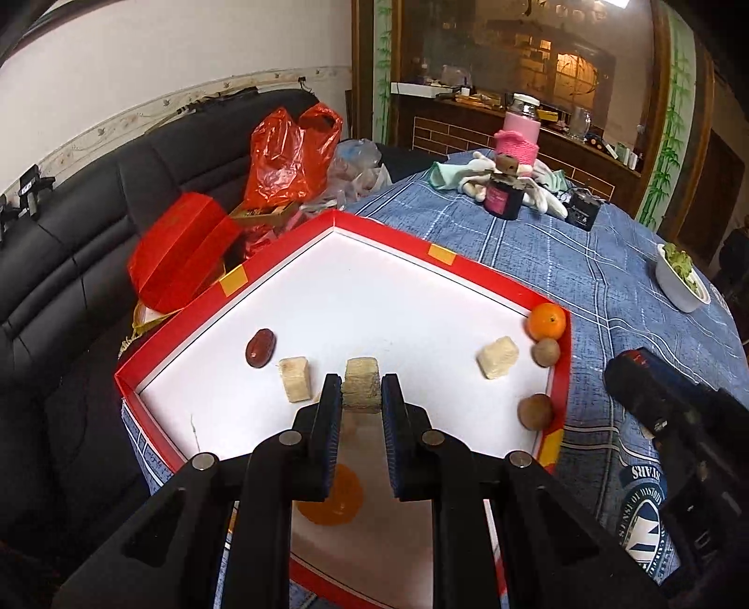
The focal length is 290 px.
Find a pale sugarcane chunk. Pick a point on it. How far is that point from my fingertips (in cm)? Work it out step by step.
Where the fingertips would meet: pixel (360, 383), depth: about 13.1 cm
Pale sugarcane chunk: pixel (361, 389), depth: about 11.3 cm
Forward = object depth - fingertip depth = 11.3 - 13.1 = -1.8 cm
Right of the fingertips: about 0.0 cm
Down from the fingertips: about -0.2 cm
Straight-line distance = sqrt(forward^2 + right^2 + down^2) = sqrt((-1.8)^2 + 0.0^2 + (-0.2)^2) = 1.8 cm
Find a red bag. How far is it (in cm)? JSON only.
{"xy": [286, 154], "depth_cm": 73.0}
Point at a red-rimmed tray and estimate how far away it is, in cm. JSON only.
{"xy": [468, 267], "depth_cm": 24.8}
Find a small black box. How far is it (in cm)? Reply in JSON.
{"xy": [583, 214], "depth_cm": 36.1}
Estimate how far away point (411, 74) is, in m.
1.094
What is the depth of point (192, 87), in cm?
77.8
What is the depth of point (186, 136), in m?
0.752
